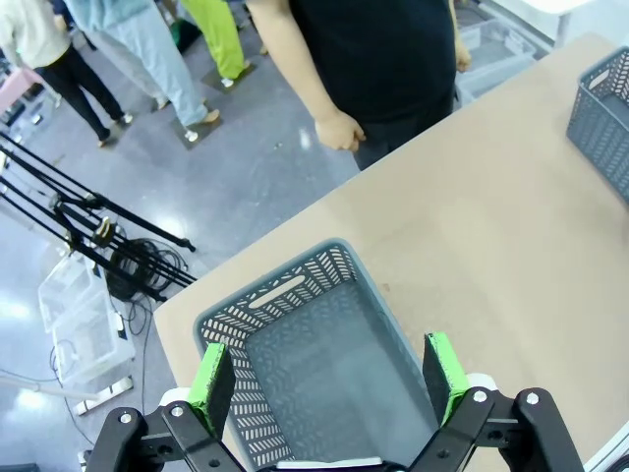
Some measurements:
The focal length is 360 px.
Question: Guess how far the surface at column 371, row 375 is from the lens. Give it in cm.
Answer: about 46 cm

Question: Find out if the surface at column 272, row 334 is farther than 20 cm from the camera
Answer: yes

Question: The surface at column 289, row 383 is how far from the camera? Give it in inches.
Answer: about 19 in

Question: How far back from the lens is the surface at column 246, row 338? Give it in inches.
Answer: about 21 in

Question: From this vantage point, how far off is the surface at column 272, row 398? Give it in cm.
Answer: about 48 cm

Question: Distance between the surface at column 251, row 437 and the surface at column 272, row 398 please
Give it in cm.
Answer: about 10 cm

